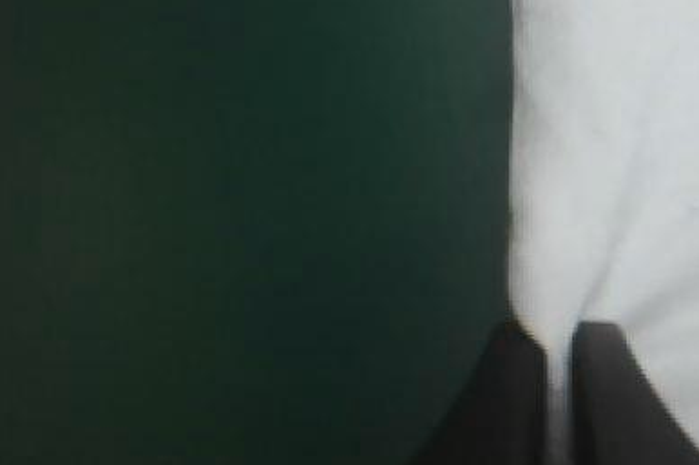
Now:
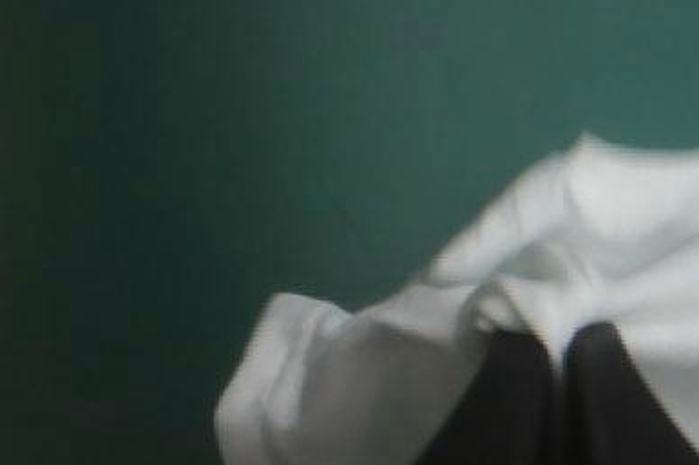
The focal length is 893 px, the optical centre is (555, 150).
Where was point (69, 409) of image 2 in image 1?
[96, 288]
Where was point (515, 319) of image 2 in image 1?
moved
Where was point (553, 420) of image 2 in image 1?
on the gripper
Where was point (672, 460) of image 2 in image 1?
on the gripper
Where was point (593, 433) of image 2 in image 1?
on the gripper
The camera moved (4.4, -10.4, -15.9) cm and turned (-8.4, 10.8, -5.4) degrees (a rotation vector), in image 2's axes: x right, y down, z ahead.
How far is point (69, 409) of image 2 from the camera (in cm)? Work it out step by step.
In image 1: (96, 288)
Lens distortion: small
With the camera's turn undone = (96, 288) rotated by (8.4, -10.8, 5.4) degrees = (-143, 108)
Parallax in y = 108 − 409 = -301 px
Pixels from centre = 108 − 150 = -42 px
Depth = (focal length × move down − pixels from centre × move ahead) ÷ parallax = (893 × (-10.4) − (-42) × (-15.9)) ÷ (-301) = (-9287.2 − 667.8) ÷ (-301) = -9955 ÷ (-301) = 33.1 cm
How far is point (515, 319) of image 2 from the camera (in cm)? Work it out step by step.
In image 1: it moved, so can't triangulate
Depth ≈ 11.6 cm
